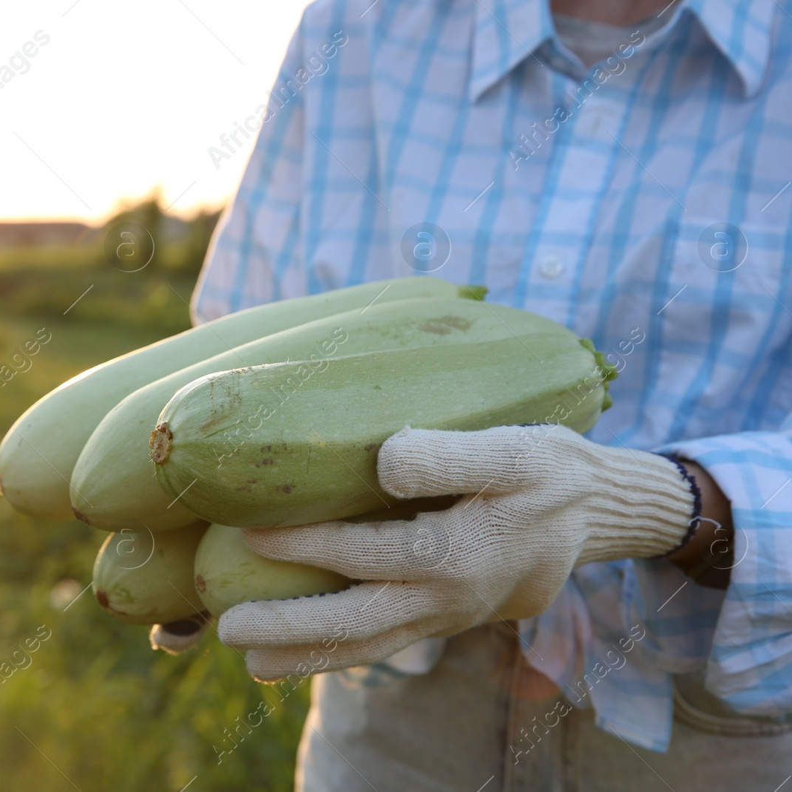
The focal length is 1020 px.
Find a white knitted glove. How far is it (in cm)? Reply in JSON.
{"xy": [462, 542], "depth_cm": 42.6}
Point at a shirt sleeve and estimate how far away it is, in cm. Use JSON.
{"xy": [263, 210], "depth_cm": 64.7}
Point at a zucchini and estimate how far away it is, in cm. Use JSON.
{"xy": [119, 376], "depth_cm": 47.0}
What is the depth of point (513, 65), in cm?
57.1
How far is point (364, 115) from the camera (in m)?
0.618
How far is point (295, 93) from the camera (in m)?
0.630
